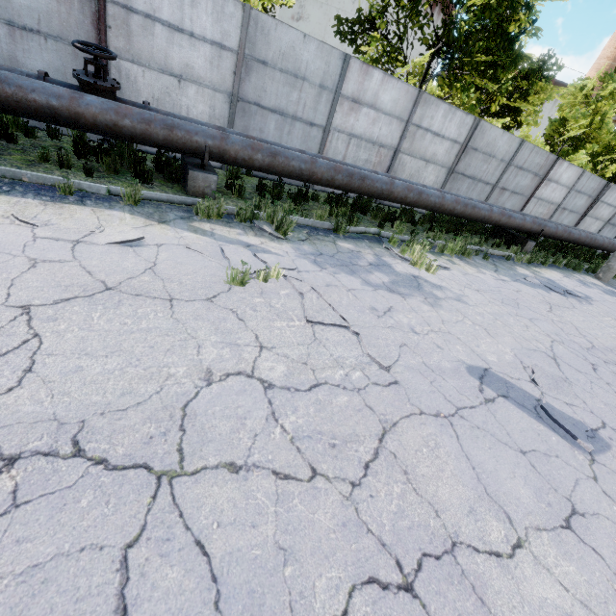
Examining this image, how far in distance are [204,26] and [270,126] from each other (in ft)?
8.40

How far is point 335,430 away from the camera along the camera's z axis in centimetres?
256

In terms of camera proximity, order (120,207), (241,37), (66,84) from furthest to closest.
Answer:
(241,37), (66,84), (120,207)

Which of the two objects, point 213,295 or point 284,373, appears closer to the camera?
point 284,373

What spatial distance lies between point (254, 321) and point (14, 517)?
2.29 meters

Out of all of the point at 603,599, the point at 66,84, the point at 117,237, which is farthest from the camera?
the point at 66,84

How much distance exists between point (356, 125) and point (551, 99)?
11.0m

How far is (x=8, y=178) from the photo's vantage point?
15.2 ft

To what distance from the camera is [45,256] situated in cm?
335

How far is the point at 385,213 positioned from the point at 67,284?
843 centimetres

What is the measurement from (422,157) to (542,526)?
1191 cm

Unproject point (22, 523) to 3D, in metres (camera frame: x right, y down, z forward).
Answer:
(-1.43, 1.08, 1.54)

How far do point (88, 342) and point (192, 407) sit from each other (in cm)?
109

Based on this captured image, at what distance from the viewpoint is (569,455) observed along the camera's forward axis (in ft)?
10.3

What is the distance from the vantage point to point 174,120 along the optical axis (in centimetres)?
567

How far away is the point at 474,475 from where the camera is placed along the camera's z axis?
258cm

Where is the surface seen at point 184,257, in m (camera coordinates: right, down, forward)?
(-1.69, -0.69, 4.20)

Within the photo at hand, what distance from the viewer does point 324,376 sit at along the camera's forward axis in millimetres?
3055

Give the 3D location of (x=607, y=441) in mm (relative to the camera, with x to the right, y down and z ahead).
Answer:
(3437, 1528, 3531)

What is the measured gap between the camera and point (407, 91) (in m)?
9.84

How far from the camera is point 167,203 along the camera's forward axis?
5668mm

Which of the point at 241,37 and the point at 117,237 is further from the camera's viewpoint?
the point at 241,37

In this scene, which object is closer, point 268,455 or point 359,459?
point 268,455
